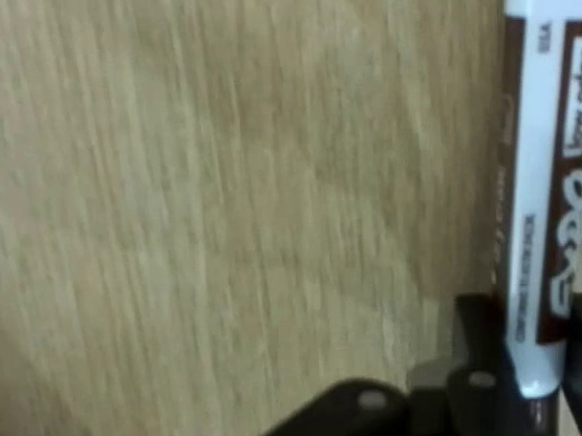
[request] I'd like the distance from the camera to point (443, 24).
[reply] 15.4 cm from the camera.
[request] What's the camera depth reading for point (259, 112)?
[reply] 16.7 cm from the camera.
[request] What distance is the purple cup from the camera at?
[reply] This photo doesn't show any purple cup.
